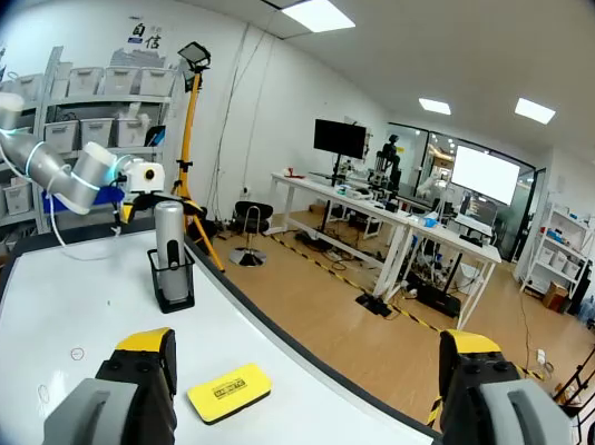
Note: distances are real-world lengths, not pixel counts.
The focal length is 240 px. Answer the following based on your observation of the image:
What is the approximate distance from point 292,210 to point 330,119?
1.765m

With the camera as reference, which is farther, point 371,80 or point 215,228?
point 371,80

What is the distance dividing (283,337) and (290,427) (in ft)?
0.592

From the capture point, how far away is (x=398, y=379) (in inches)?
41.96

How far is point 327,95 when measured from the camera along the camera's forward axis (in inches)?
141.46

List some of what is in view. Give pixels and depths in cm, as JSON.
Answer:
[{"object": "probe", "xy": [171, 244], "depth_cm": 34.8}, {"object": "eraser", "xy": [230, 392], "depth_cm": 22.9}]

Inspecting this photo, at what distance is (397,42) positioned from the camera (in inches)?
81.63

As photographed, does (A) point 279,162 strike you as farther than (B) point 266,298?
Yes

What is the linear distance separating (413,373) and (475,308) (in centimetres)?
139.8

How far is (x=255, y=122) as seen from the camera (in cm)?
286.9

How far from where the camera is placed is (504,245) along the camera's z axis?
155.14 inches

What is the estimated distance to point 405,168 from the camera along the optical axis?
5410 millimetres

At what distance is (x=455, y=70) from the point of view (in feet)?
7.029

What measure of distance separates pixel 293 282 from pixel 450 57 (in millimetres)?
3201

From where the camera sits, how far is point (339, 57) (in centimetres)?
297.0

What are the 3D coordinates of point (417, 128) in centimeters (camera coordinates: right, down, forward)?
(300.4, -243.1, 507.2)

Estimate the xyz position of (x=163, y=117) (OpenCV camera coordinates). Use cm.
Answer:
(-129.5, -101.9, 182.9)

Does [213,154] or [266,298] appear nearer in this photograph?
[266,298]
